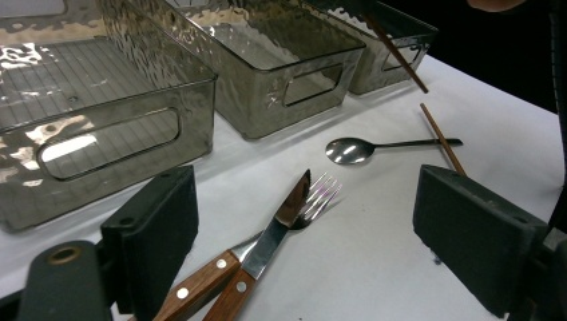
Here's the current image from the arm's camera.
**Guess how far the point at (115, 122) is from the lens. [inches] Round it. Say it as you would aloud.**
Seven inches.

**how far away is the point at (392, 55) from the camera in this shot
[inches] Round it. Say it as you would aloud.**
Fourteen inches.

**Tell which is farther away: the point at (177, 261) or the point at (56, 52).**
The point at (56, 52).

